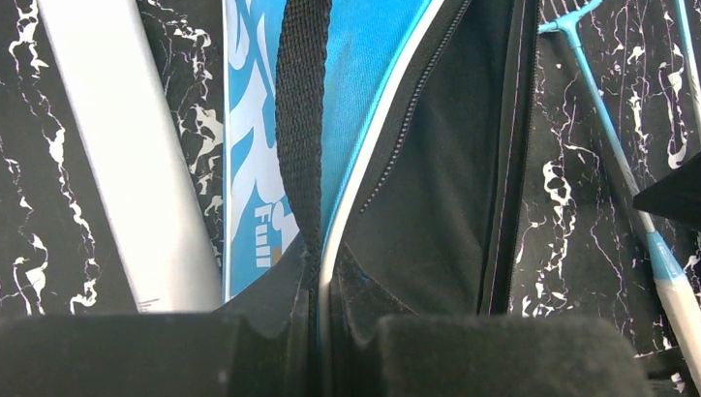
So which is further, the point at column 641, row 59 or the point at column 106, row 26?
The point at column 641, row 59.
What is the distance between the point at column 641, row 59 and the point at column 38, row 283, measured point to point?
22.8 inches.
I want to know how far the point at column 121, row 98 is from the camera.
11.6 inches.
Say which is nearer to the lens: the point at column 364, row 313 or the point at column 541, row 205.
The point at column 364, row 313.
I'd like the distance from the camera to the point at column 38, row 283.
13.0 inches.
